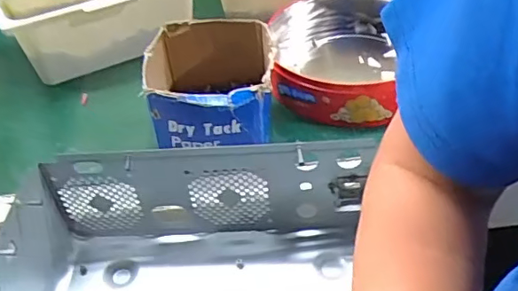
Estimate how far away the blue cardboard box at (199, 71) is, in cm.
63.1
